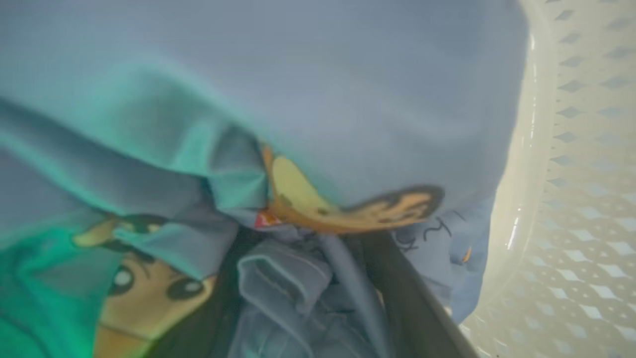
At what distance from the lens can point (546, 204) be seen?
0.419 ft

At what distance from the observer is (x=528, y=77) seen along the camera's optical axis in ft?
0.392

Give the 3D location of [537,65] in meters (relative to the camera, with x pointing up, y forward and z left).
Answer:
(0.064, 0.116, -0.109)

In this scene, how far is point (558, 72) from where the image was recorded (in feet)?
0.367

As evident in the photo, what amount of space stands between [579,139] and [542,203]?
0.036 metres

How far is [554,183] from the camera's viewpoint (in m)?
0.124

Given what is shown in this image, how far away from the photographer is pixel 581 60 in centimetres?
10.3

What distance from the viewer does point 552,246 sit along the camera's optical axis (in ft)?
0.413

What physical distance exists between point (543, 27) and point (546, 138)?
0.055 m

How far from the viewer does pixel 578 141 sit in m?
0.113

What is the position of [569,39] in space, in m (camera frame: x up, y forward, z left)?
(0.071, 0.103, -0.115)

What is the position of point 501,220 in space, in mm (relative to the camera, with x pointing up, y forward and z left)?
(-17, 137, -105)

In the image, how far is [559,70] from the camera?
0.365ft

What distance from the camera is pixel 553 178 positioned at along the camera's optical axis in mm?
124
